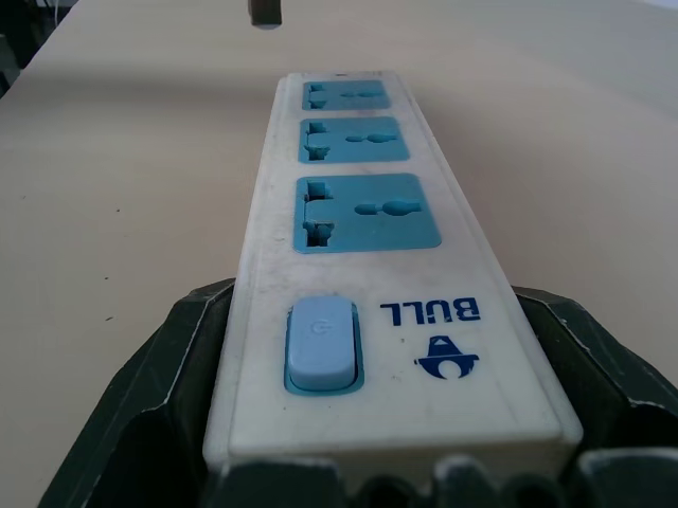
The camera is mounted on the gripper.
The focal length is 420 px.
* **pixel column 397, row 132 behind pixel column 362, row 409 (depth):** 72 millimeters
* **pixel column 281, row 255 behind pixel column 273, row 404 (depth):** 25 millimeters
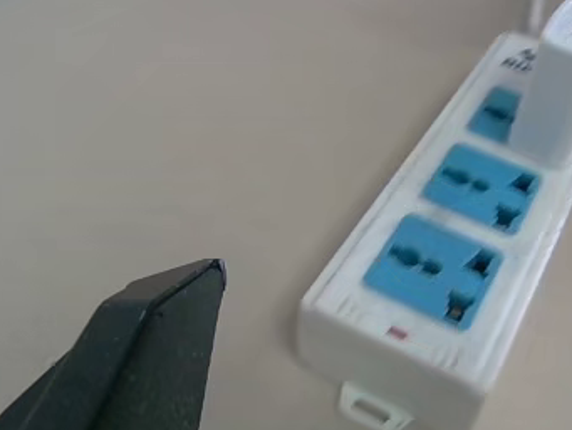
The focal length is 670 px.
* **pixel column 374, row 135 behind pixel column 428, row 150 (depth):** 44 millimeters
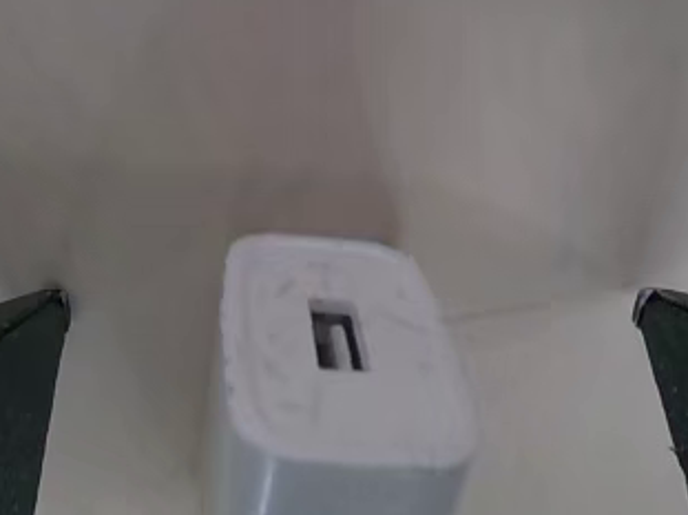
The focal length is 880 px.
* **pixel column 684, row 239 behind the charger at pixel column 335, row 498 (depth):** 28 millimeters
